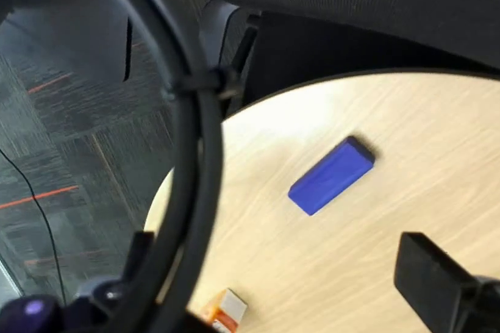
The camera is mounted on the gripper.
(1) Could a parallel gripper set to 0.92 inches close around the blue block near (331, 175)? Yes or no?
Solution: no
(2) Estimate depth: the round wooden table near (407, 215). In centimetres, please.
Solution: approximately 64.3 centimetres
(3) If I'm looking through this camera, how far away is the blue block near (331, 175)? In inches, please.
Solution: approximately 24.8 inches
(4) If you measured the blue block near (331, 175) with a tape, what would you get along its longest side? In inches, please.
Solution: approximately 5.0 inches
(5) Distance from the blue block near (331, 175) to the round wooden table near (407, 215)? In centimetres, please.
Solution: approximately 12.6 centimetres
